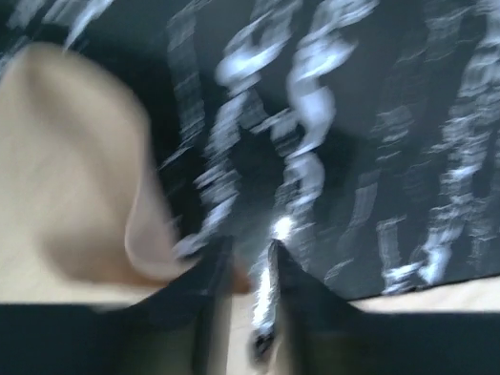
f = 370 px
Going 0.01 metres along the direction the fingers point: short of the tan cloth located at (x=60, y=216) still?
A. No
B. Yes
B
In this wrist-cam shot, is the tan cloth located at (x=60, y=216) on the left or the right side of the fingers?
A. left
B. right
A
